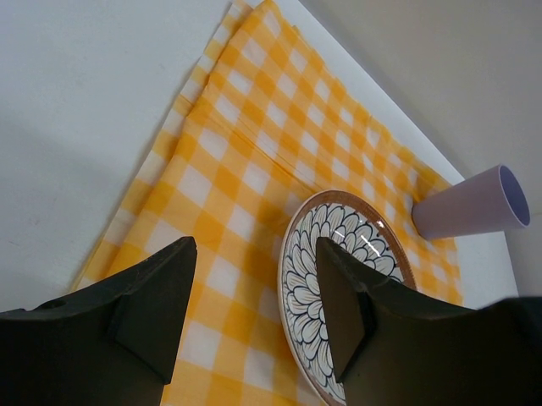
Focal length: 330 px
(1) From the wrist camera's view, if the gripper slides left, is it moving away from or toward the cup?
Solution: Away from
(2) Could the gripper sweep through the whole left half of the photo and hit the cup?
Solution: No
